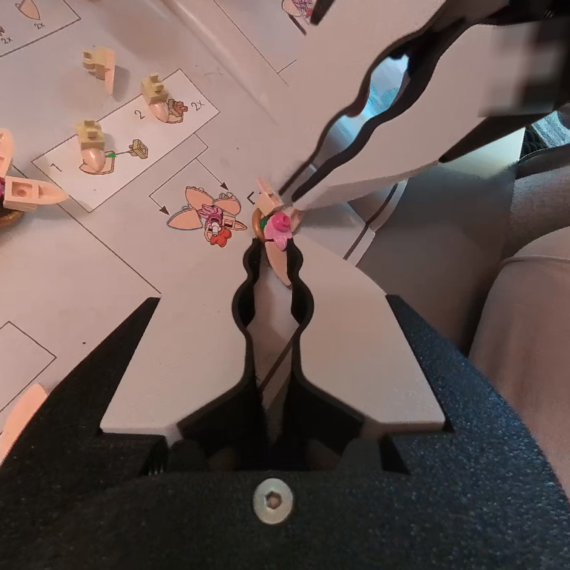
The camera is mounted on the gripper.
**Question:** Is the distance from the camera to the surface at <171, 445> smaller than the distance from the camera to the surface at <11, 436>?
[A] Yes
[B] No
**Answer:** [A]

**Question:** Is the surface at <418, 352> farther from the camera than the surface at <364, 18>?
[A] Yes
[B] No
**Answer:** [B]

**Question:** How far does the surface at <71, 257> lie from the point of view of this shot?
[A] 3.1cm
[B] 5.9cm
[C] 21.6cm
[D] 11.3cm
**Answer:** [D]

